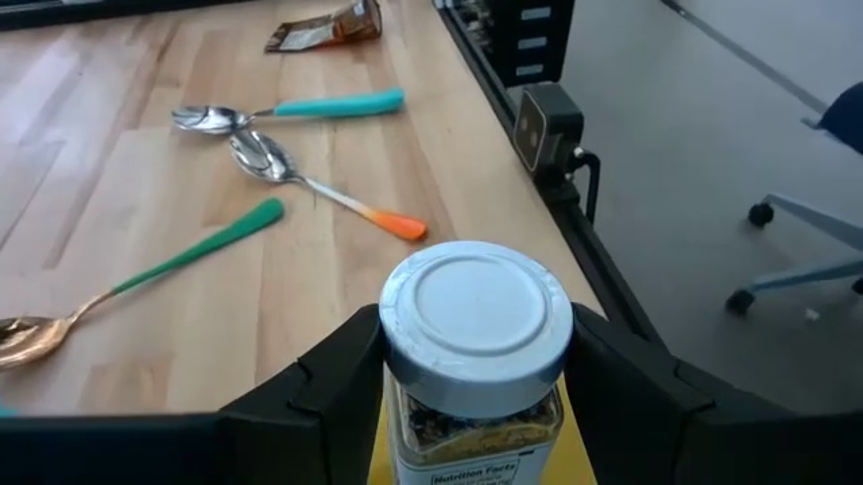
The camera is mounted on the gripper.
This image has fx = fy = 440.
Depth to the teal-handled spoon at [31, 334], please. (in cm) 22.7
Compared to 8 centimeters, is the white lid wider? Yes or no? No.
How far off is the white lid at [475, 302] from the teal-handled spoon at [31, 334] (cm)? 25.9
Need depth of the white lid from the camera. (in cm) 9.7
